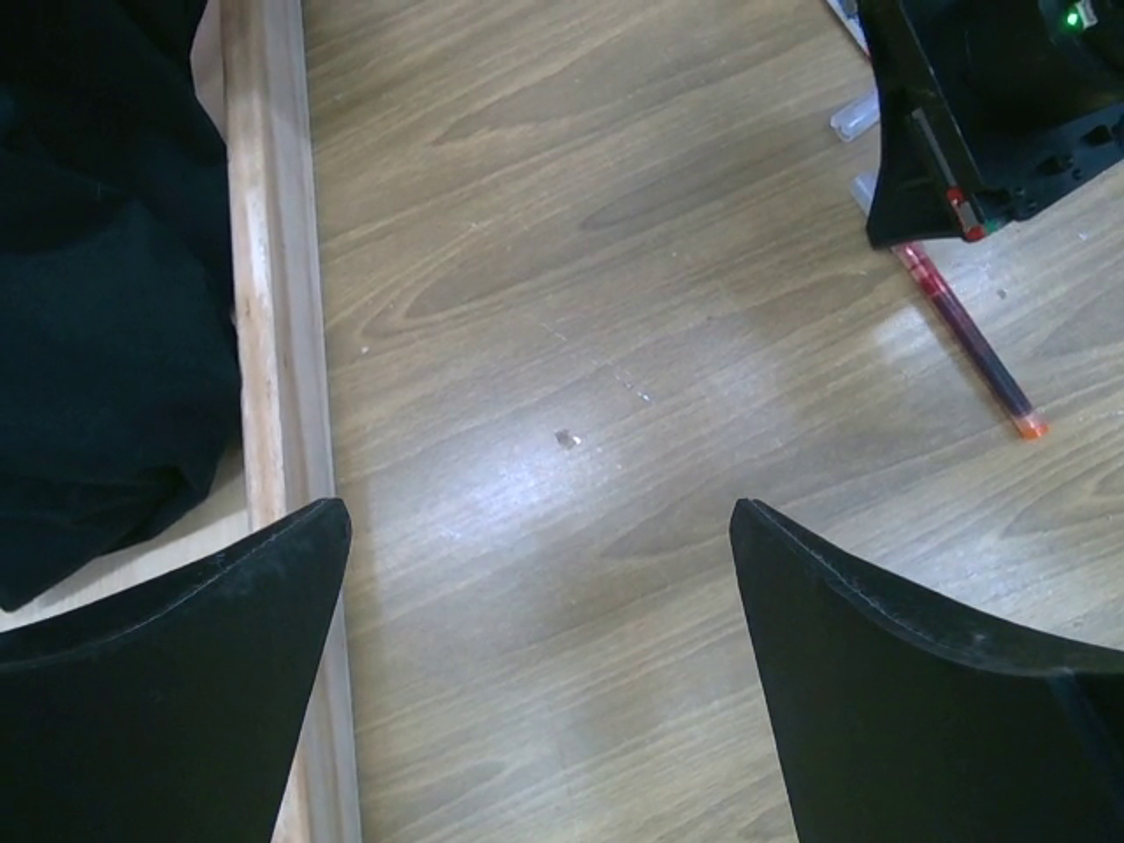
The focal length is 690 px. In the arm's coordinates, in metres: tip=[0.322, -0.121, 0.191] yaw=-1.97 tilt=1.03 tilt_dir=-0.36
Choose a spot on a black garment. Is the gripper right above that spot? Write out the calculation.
Black garment: at (118, 355)
Going straight down, the gripper lands at: (583, 526)
Error right in the picture ≈ -0.169 m
Error up in the picture ≈ 0.064 m
Picture right, in the arm's axes = (cos(yaw), sin(yaw)) = (cos(-1.97), sin(-1.97)) = (-0.389, -0.921)
Picture up, in the arm's axes = (-sin(yaw), cos(yaw)) = (0.921, -0.389)
Move = error right · picture right + error up · picture up = -0.169 · (-0.389, -0.921) + 0.064 · (0.921, -0.389) = (0.125, 0.131) m
Goal = tip + move = (0.322, -0.121) + (0.125, 0.131) = (0.447, 0.010) m
Length of the move = √(0.125² + 0.131²) = 0.181 m
Lined up (within 0.02 m)? 0.181 ≥ 0.02, so no
